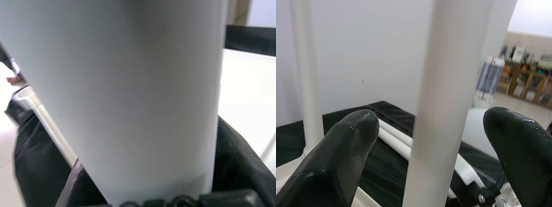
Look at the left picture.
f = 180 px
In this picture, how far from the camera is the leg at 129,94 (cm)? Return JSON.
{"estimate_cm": 4.9}
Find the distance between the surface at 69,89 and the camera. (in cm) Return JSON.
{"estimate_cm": 4.9}
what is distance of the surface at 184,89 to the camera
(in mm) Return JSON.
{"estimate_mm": 51}
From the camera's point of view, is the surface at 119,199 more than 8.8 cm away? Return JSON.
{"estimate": false}
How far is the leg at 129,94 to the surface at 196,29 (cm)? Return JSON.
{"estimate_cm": 2.5}
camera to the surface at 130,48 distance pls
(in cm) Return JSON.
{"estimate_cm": 4.3}
